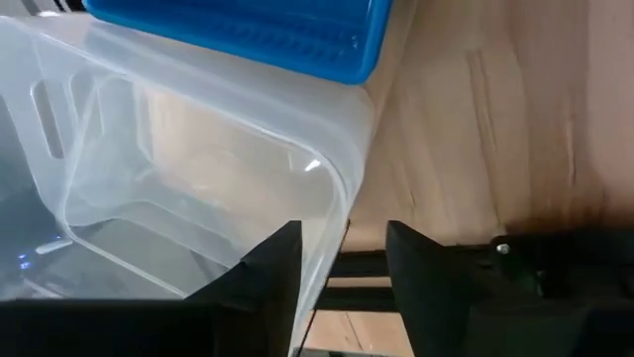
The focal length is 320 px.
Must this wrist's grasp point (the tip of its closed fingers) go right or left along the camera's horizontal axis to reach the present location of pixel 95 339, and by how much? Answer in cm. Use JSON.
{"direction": "left", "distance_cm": 3.4}

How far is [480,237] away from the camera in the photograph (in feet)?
0.963

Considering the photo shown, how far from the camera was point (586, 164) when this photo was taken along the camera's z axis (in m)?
0.233

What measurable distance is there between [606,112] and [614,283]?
115 mm

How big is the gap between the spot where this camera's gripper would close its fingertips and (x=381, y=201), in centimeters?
20.4

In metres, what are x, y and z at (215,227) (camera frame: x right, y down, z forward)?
(-0.113, 0.051, 0.350)

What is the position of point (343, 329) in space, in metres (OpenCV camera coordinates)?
(0.033, 0.200, 0.430)

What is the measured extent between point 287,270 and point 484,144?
0.226 m

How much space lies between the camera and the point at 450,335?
0.065 m

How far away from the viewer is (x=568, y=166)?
23.8cm

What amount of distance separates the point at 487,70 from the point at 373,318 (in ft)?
1.005

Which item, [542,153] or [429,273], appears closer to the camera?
[429,273]

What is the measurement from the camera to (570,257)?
0.241 meters

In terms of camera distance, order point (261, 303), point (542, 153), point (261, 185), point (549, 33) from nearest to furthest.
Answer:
1. point (261, 303)
2. point (549, 33)
3. point (542, 153)
4. point (261, 185)

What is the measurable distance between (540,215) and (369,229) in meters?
0.148

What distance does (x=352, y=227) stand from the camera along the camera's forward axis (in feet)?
1.103

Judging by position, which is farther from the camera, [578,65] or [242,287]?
[578,65]

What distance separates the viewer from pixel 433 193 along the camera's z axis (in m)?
0.286

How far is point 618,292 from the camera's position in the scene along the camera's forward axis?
20.9cm

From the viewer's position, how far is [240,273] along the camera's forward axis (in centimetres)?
6.9

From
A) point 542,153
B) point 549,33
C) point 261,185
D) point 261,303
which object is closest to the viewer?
point 261,303

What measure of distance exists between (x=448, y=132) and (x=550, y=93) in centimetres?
7.0

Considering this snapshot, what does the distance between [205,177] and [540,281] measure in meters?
0.314

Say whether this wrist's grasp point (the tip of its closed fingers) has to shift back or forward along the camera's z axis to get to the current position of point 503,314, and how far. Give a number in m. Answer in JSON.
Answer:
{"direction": "back", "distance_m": 0.060}

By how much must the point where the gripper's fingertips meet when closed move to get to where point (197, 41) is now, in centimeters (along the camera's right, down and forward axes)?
(-7.1, -9.0, 5.2)

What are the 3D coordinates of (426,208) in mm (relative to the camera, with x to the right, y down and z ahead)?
(99, 25, 296)

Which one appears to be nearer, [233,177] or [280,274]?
[280,274]
